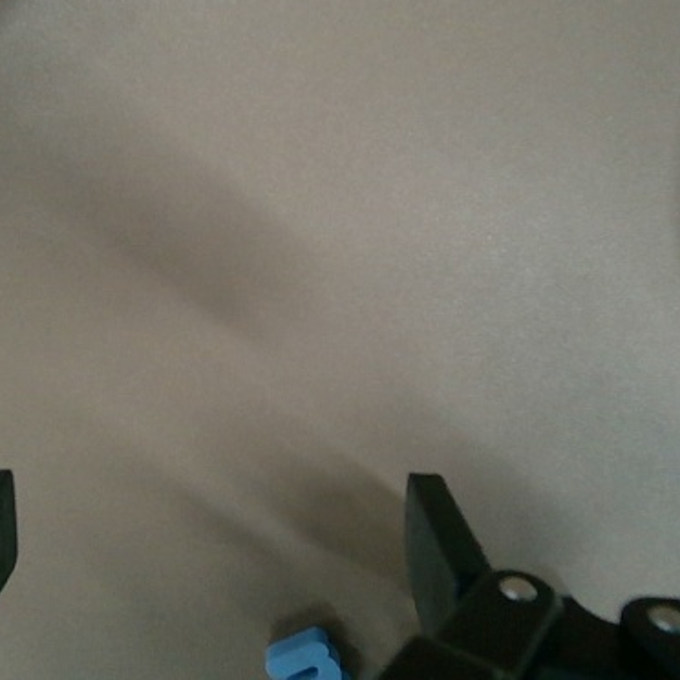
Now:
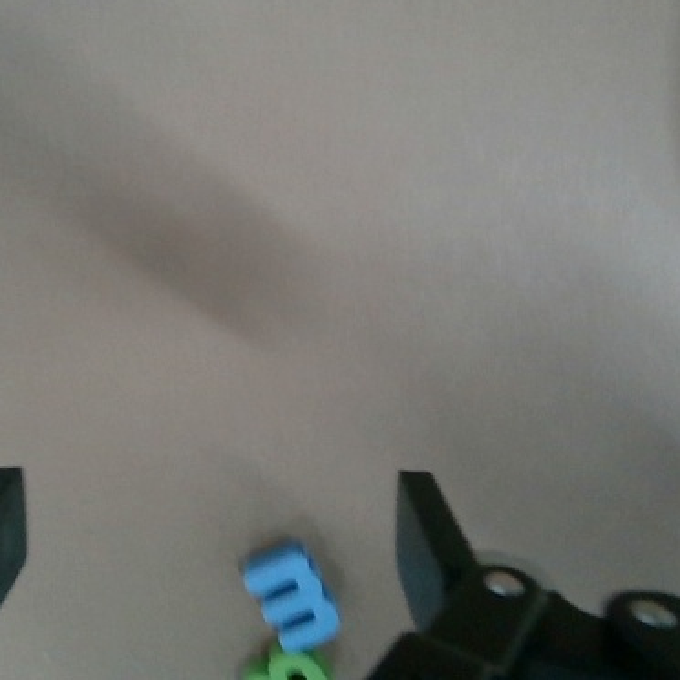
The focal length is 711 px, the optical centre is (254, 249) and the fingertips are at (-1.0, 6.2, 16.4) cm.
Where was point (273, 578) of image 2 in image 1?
[293, 662]
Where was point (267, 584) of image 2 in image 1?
[288, 668]
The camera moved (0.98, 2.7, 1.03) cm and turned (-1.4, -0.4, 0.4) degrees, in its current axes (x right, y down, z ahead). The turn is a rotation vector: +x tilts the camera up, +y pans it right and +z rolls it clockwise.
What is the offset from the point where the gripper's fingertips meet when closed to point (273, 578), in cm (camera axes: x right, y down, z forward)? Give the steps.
Match in image 1: (293, 662)
Lens distortion: small
With the camera's turn undone = (293, 662) rotated by (1.4, 0.4, -0.4) degrees = (300, 639)
Shift in y = 639 - 578 = 61 px
Pixels from centre = 639 - 249 = 390 px
Depth = (focal length * move down - pixels from centre * move ahead) / shift = (711 * 2.7 - 390 * 1.03) / 61 = (1919.7 - 401.7) / 61 = 1518 / 61 = 24.9 cm
Right of the camera = (x - centre x) * depth / focal length = (273 - 254) * 24.9 / 711 = 0.7 cm
Down from the camera = (y - centre y) * depth / focal length = (578 - 249) * 24.9 / 711 = 11.5 cm
Offset = (right, down, depth) - fingertips = (0.7, 11.5, 24.9) - (-1.0, 6.2, 16.4) = (1.7, 5.3, 8.5) cm
Between the fingers? no
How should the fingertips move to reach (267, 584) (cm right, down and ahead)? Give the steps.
Match in image 1: (288, 668)
Lens distortion: small
With the camera's turn undone = (288, 668) rotated by (1.4, 0.4, -0.4) degrees = (295, 645)
Shift in y = 645 - 584 = 61 px
Pixels from centre = 645 - 249 = 396 px
Depth = (focal length * move down - pixels from centre * move ahead) / shift = (711 * 2.7 - 396 * 1.03) / 61 = (1919.7 - 407.88) / 61 = 1511.82 / 61 = 24.8 cm
Right of the camera = (x - centre x) * depth / focal length = (267 - 254) * 24.8 / 711 = 0.5 cm
Down from the camera = (y - centre y) * depth / focal length = (584 - 249) * 24.8 / 711 = 11.7 cm
Offset = (right, down, depth) - fingertips = (0.5, 11.7, 24.8) - (-1.0, 6.2, 16.4) = (1.5, 5.5, 8.4) cm
Between the fingers? no
